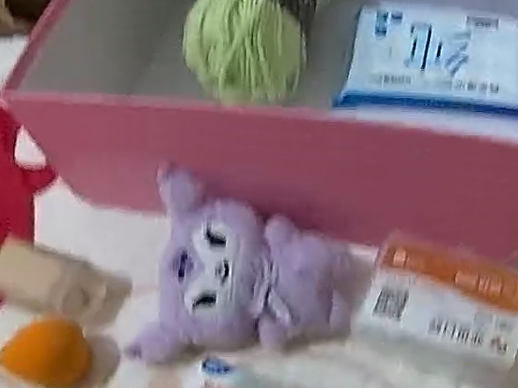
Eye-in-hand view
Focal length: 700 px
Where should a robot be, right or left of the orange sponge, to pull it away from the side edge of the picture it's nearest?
right
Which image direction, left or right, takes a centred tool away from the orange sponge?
right
